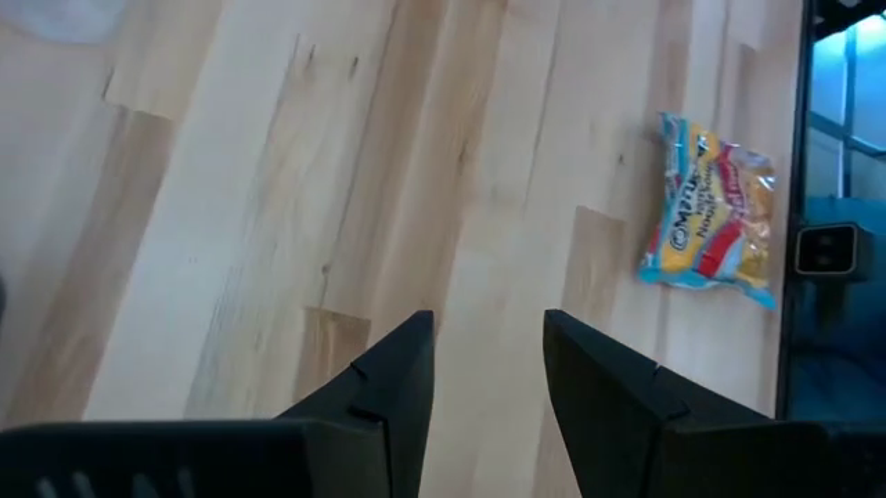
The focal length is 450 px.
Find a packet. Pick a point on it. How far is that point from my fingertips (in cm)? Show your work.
Where the fingertips would meet: at (488, 331), depth ≈ 11.0 cm
Packet: at (709, 246), depth ≈ 34.4 cm
Ahead = object depth - fingertip depth = 34.4 - 11.0 = 23.4 cm
Right of the fingertips ≈ 19.2 cm
Down from the fingertips ≈ -2.4 cm
Total distance = √(ahead² + right² + down²) = √(23.4² + 19.2² + (-2.4)²) = 30.4 cm
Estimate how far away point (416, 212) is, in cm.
29.4
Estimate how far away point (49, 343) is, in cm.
21.9
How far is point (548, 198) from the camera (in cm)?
33.1
